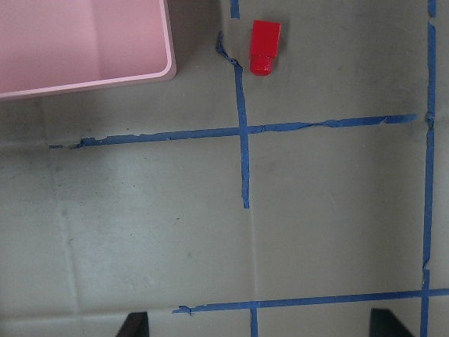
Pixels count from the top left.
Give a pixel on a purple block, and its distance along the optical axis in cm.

Purple block not visible.

